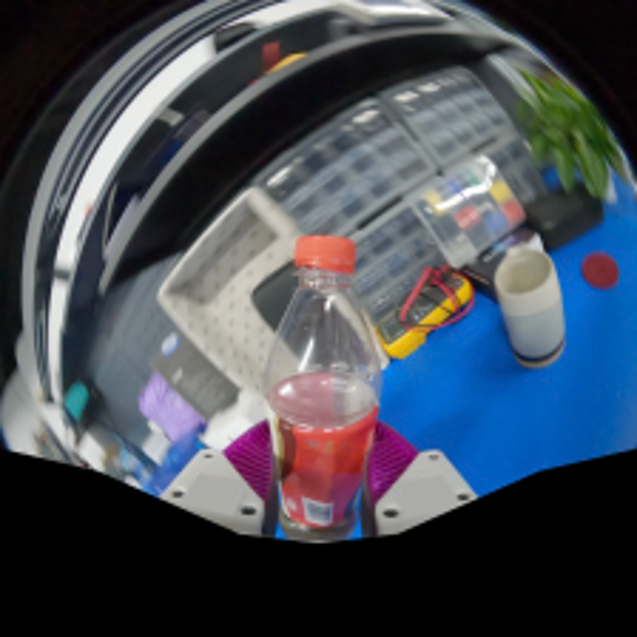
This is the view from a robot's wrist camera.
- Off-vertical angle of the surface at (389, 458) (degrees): 57
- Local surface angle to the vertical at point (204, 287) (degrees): 0
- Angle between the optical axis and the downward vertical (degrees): 74
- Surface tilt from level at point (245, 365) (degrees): 86
